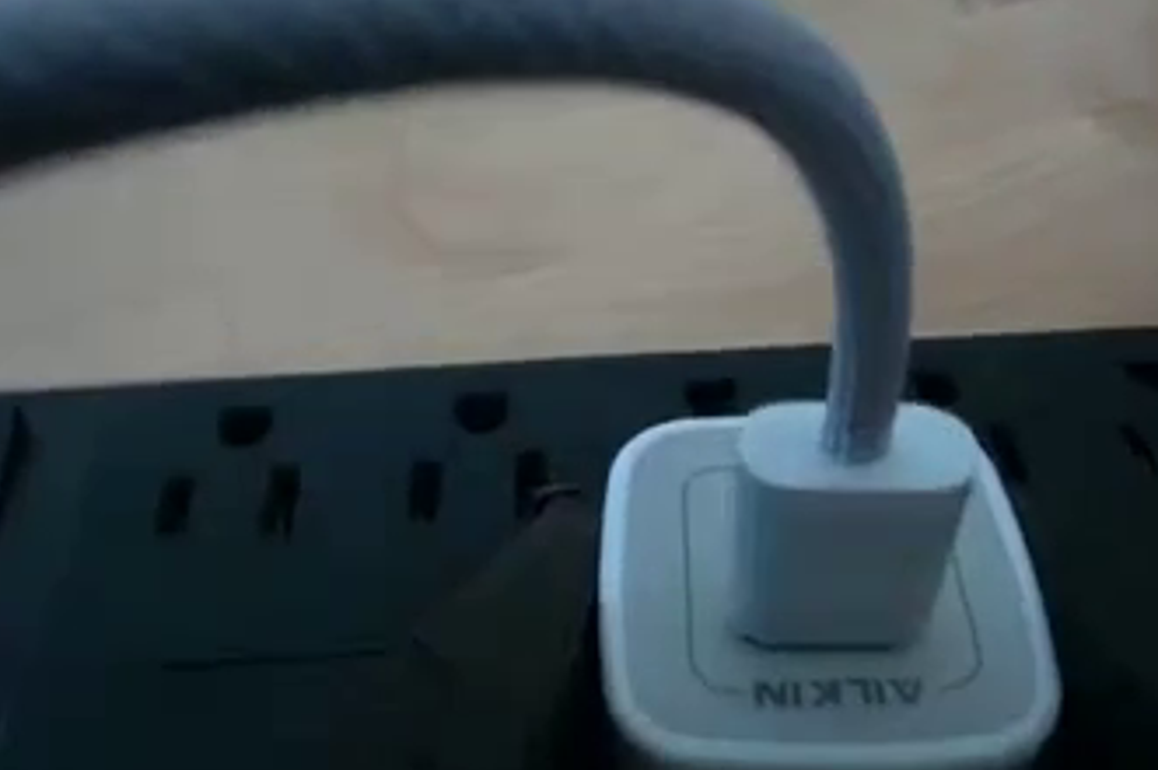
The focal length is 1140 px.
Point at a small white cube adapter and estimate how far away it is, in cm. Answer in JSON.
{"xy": [823, 750], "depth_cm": 7.4}
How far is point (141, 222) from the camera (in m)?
0.194
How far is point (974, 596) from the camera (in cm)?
8.3
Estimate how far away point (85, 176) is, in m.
0.203
